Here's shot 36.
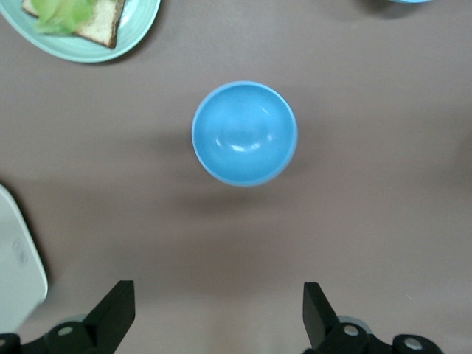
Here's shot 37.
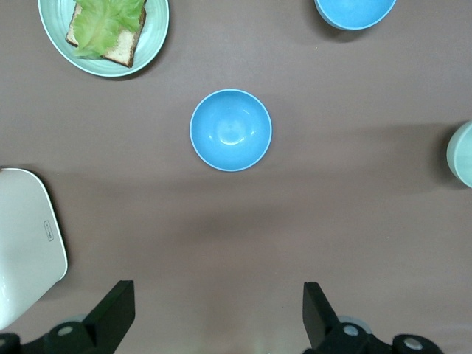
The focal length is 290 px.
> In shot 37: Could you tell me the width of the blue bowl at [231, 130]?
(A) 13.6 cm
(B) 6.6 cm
(A) 13.6 cm
